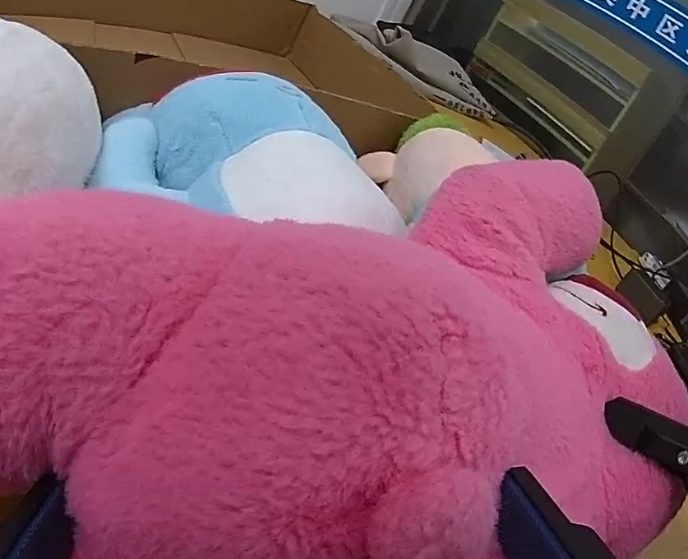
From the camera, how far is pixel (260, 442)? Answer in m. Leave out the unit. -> 0.086
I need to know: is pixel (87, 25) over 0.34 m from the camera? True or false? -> true
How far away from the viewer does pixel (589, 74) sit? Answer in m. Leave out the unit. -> 0.876
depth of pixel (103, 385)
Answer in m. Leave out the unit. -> 0.086
